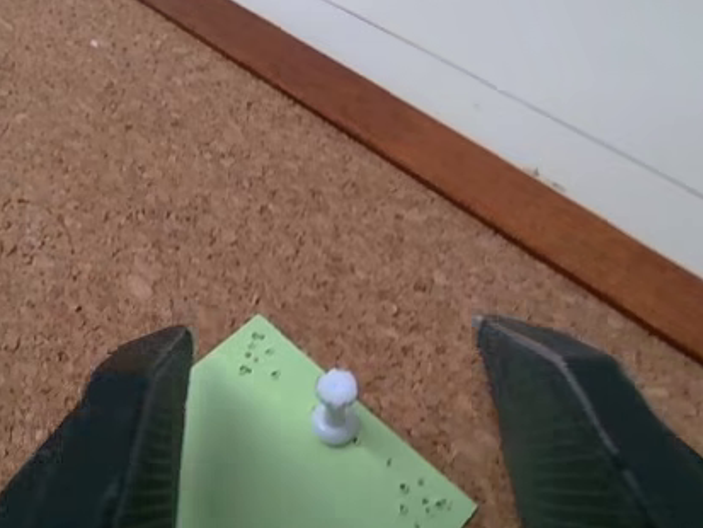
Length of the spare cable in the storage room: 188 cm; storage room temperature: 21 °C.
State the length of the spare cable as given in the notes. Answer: 188 cm
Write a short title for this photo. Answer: Push pin in green card on cork
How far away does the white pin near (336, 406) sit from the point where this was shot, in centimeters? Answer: The distance between the lens and the white pin near (336, 406) is 10.4 centimetres.
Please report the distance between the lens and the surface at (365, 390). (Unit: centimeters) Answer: From where the picture was taken, the surface at (365, 390) is about 12.0 centimetres away.
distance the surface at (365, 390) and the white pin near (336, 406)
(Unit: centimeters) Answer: The direct distance between the surface at (365, 390) and the white pin near (336, 406) works out to 1.6 centimetres.
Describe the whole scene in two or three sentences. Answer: A green piece of paper or card with small holes near its corners is held to a speckled brown cork surface by a white push pin. A reddish-brown wooden strip runs diagonally along the edge of the cork, with a white surface beyond it. Two dark gripper fingers reach in from the bottom left and bottom right.
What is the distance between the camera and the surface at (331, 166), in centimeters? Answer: Seen from the camera, the surface at (331, 166) lies at a depth of 15.5 centimetres.
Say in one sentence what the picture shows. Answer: The picture shows a gripper's two dark fingers on either side of a white push pin stuck through green card on a cork board.
